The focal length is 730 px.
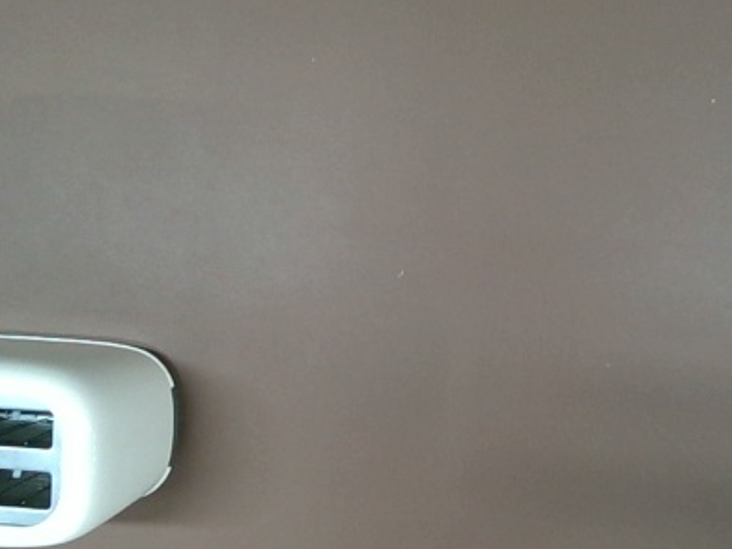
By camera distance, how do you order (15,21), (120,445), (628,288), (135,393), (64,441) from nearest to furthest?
(64,441), (120,445), (135,393), (628,288), (15,21)

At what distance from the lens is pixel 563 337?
2.026ft

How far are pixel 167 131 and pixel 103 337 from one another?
188 millimetres

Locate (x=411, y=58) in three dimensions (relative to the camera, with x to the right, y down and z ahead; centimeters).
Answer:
(4.0, -18.3, 63.4)

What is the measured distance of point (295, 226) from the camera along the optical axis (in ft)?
2.092

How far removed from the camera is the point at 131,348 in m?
0.636

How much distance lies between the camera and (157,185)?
0.648m

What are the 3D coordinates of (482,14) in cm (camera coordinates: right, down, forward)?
(10.0, -22.1, 63.0)

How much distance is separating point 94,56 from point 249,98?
0.457 feet

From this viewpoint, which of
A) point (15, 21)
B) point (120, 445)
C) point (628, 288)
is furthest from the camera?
point (15, 21)

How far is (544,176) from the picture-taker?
623mm

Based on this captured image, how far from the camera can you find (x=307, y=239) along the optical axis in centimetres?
63.7

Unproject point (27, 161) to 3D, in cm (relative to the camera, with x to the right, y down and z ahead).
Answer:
(-29.4, -9.7, 65.7)

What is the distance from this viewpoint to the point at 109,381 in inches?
20.91

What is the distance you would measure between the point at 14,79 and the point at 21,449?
33.6 cm

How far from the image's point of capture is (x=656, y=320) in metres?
0.612

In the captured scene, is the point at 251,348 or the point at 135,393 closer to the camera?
the point at 135,393

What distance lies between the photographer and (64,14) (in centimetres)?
65.7

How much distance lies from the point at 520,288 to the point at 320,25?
0.283 metres

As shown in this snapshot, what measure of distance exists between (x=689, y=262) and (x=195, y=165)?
436mm

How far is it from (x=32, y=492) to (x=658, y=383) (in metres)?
0.504

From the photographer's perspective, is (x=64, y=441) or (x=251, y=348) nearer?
(x=64, y=441)

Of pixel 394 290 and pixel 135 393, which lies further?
pixel 394 290
